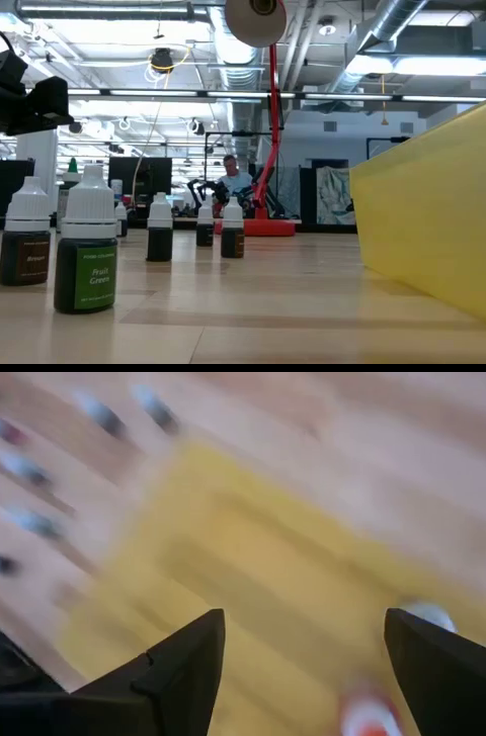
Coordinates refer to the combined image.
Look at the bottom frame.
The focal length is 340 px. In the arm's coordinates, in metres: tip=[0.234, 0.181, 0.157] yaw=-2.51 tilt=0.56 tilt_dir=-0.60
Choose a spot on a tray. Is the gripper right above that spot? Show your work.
Tray: at (252, 583)
Going straight down, the gripper lands at: (330, 620)
Gap right in the picture ≈ -0.066 m
Gap up in the picture ≈ 0.032 m
Picture right, in the arm's axes = (cos(yaw), sin(yaw)) = (cos(-2.51), sin(-2.51)) = (-0.807, -0.590)
Picture up, in the arm's axes = (-sin(yaw), cos(yaw)) = (0.590, -0.807)
Move = gap right × picture right + gap up × picture up = -0.066 × (-0.807, -0.590) + 0.032 × (0.590, -0.807) = (0.072, 0.013) m
Goal = tip + move = (0.234, 0.181) + (0.072, 0.013) = (0.306, 0.194) m
Distance to move = √(0.072² + 0.013²) = 0.073 m
Lined up (within 0.02 m)? 0.073 ≥ 0.02, so no
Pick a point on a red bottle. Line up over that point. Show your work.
Red bottle: at (368, 727)
Going straight down, the gripper lands at: (330, 620)
Gap right in the picture ≈ 0.026 m
Gap up in the picture ≈ -0.077 m
Picture right, in the arm's axes = (cos(yaw), sin(yaw)) = (cos(-2.51), sin(-2.51)) = (-0.807, -0.590)
Picture up, in the arm's axes = (-sin(yaw), cos(yaw)) = (0.590, -0.807)
Move = gap right × picture right + gap up × picture up = 0.026 × (-0.807, -0.590) + (-0.077) × (0.590, -0.807) = (-0.066, 0.047) m
Goal = tip + move = (0.234, 0.181) + (-0.066, 0.047) = (0.168, 0.228) m
Distance to move = √((-0.066)² + 0.047²) = 0.081 m
Already lined up (within 0.02 m)? 0.081 ≥ 0.02, so no
